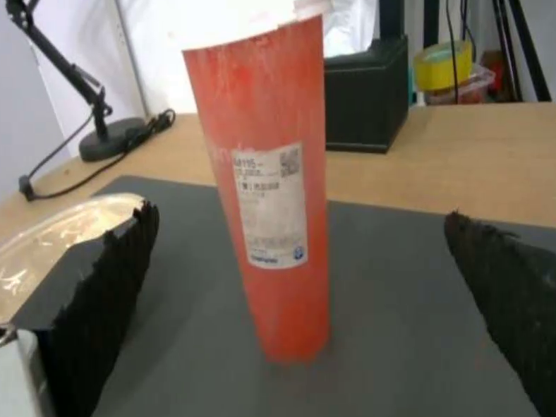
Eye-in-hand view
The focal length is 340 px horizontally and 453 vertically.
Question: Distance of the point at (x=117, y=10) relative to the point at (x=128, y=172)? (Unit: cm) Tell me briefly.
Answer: approx 40.1 cm

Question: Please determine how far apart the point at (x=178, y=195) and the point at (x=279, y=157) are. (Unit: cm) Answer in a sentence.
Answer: I'd say 34.3 cm.

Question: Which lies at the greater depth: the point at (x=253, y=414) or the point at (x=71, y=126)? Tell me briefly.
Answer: Looks like the point at (x=71, y=126).

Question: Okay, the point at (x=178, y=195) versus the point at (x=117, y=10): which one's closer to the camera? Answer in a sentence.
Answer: That's the point at (x=178, y=195).

